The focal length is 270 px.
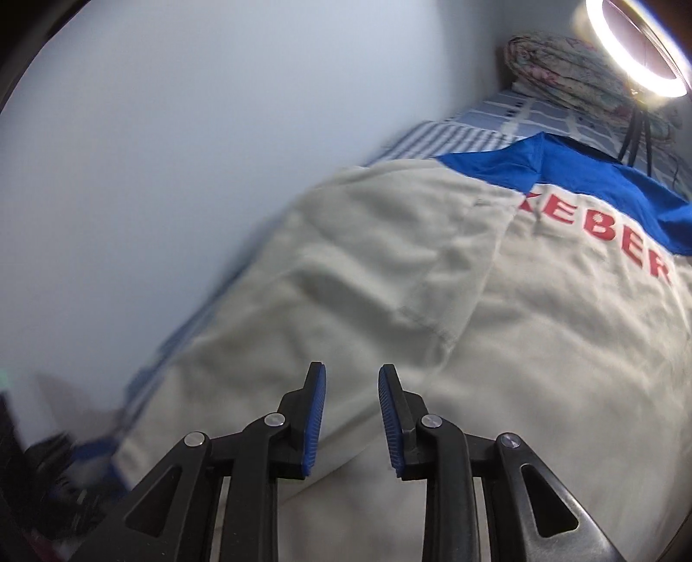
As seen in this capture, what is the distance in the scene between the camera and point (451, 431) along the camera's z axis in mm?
67

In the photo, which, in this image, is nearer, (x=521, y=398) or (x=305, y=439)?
(x=305, y=439)

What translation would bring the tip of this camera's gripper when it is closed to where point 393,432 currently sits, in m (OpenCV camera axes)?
(0.015, 0.005, -0.054)

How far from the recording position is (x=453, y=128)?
1.220ft

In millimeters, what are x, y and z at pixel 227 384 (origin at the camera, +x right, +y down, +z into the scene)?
(-93, 69, 193)

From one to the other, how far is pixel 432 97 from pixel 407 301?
1.670 feet

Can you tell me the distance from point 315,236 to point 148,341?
235mm

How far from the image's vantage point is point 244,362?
0.20 metres

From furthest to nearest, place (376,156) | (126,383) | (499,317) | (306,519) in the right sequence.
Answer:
(376,156) → (126,383) → (499,317) → (306,519)

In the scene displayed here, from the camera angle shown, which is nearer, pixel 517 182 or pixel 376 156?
pixel 517 182

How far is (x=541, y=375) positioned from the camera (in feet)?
0.43

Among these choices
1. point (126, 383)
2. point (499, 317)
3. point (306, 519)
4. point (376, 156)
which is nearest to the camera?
point (306, 519)

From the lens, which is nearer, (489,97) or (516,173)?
(516,173)

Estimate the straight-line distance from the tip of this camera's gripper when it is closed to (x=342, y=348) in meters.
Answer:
0.06

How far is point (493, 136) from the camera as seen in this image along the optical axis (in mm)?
333

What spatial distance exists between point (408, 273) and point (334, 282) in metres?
0.06

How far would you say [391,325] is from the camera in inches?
7.40

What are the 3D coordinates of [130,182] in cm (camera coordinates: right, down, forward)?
(-20.4, -11.3, 17.7)

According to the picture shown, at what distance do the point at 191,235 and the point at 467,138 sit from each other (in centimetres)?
42.5

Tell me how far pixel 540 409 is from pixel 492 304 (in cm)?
8.5

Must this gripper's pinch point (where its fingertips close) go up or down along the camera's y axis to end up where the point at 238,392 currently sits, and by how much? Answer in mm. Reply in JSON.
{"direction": "down", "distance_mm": 36}

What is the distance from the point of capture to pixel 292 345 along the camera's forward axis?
0.648ft

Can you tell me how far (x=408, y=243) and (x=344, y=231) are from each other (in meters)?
0.06

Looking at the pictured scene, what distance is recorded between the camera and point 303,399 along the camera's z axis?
0.284ft

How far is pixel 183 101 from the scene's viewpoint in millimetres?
173

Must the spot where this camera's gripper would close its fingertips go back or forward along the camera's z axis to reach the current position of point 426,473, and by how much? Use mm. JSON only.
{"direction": "back", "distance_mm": 67}

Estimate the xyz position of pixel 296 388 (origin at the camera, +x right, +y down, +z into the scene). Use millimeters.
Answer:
(-32, 62, 176)
